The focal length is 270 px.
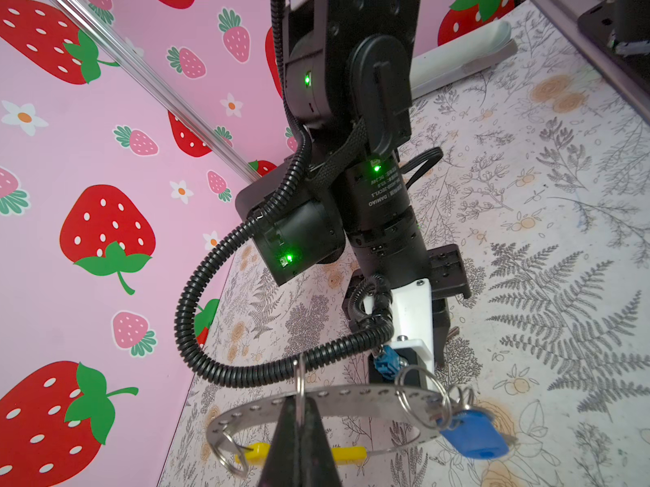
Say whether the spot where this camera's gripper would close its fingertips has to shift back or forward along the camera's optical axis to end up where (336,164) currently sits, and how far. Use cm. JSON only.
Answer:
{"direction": "forward", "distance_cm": 8.4}

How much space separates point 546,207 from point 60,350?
723mm

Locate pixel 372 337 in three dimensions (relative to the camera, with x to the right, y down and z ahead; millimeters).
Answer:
(28, 55, 168)

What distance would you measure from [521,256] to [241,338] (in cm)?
44.9

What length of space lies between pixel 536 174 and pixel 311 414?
369 mm

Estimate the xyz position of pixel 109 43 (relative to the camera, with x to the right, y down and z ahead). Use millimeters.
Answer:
(-526, -454, 636)

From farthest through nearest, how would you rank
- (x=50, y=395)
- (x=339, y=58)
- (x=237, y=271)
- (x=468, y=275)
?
1. (x=237, y=271)
2. (x=50, y=395)
3. (x=468, y=275)
4. (x=339, y=58)

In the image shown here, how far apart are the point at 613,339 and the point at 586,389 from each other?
0.136ft

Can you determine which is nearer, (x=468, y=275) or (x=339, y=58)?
(x=339, y=58)

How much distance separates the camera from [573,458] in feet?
0.665

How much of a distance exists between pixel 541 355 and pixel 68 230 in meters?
0.723

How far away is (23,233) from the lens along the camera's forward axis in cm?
42.9

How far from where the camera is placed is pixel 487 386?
25.3 centimetres

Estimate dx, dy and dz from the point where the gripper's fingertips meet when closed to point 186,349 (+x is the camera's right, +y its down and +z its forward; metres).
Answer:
(-0.064, -0.002, 0.045)

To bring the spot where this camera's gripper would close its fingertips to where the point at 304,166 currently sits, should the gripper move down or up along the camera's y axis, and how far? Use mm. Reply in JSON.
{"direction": "up", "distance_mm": 101}

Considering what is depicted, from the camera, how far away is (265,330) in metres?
0.480

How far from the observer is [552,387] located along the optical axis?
0.751 feet

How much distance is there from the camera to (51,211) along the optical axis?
1.537 feet

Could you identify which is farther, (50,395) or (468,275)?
(50,395)

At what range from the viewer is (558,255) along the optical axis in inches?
10.90

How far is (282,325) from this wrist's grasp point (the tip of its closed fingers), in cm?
38.2

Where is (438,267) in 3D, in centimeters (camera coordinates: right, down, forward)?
(9.3, 1.9, 23.6)

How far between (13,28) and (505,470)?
987mm

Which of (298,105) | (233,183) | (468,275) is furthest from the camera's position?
(233,183)

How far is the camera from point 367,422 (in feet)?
0.964

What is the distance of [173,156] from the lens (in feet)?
2.321
